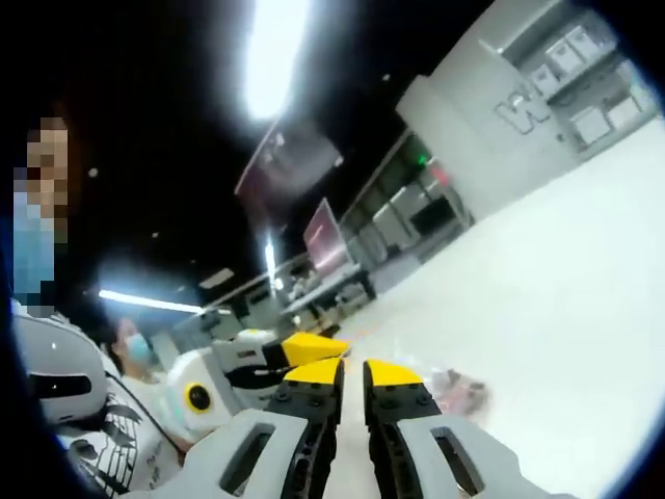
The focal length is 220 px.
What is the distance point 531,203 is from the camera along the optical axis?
1.862ft

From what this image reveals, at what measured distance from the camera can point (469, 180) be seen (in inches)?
92.24

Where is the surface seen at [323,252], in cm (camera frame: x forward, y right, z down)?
(85.5, -9.3, -2.7)

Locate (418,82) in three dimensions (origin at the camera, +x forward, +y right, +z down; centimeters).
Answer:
(216.4, 95.5, -239.0)

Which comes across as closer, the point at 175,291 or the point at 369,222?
the point at 175,291

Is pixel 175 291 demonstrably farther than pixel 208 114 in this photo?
Yes

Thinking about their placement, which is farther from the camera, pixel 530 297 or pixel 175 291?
pixel 175 291

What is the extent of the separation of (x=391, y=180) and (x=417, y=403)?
4314 mm

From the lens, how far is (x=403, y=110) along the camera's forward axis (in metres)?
2.584

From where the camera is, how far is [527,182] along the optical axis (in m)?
1.780

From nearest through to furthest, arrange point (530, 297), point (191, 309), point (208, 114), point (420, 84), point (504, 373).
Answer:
point (504, 373) < point (530, 297) < point (208, 114) < point (420, 84) < point (191, 309)

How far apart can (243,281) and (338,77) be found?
4335 mm

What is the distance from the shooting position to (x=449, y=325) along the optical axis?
9.90 inches

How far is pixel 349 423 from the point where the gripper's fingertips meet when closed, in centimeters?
10.5

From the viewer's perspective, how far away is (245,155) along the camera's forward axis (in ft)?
7.463

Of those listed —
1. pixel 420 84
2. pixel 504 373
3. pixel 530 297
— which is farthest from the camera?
pixel 420 84

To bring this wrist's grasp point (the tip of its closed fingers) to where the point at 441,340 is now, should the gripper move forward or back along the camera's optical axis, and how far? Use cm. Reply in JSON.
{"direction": "forward", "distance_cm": 10.3}

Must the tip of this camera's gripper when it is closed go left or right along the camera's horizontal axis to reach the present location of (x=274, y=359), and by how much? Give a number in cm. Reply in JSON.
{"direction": "left", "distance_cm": 6.5}

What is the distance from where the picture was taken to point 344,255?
0.706 m

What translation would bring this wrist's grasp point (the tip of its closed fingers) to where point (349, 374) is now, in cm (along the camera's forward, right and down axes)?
(15.2, -0.8, 10.6)

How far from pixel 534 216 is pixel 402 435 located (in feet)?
2.005

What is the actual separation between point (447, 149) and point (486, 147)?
22.10 inches

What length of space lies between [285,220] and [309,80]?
2.028m

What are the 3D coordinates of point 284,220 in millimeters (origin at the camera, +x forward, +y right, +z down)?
(848, -253, -153)

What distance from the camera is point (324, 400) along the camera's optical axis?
7.1 centimetres

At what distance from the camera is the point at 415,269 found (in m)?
2.316

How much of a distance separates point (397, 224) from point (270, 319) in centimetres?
333.2
